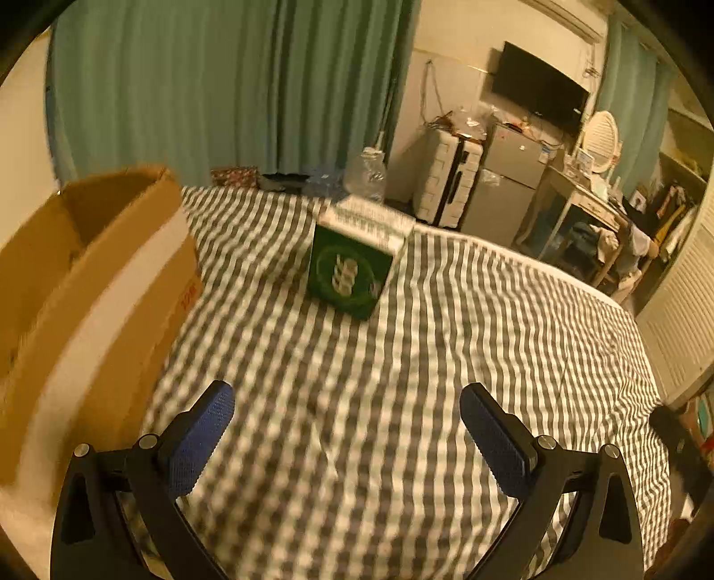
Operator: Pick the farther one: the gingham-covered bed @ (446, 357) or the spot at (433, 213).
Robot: spot at (433, 213)
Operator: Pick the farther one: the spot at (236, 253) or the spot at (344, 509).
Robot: spot at (236, 253)
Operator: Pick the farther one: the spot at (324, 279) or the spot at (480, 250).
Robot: spot at (480, 250)
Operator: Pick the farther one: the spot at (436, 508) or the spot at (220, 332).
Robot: spot at (220, 332)
